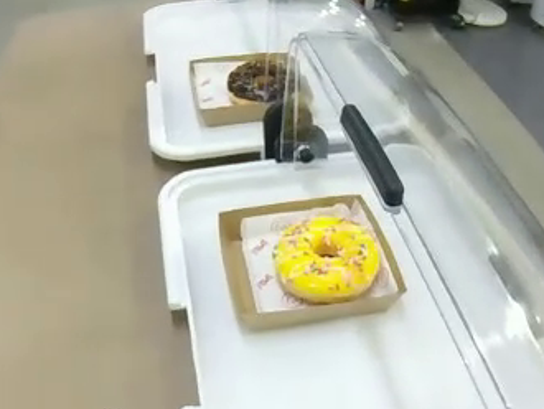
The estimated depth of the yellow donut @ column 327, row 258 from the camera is 20.2in.
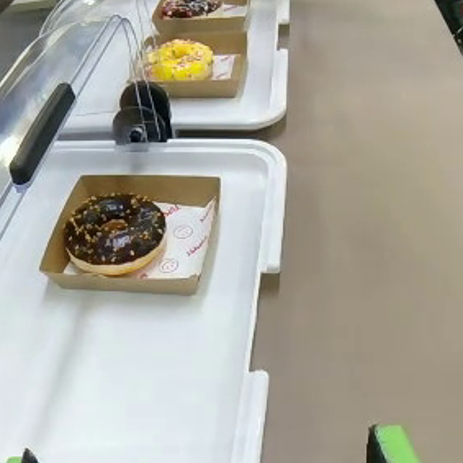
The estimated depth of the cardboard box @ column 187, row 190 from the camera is 22.2in.
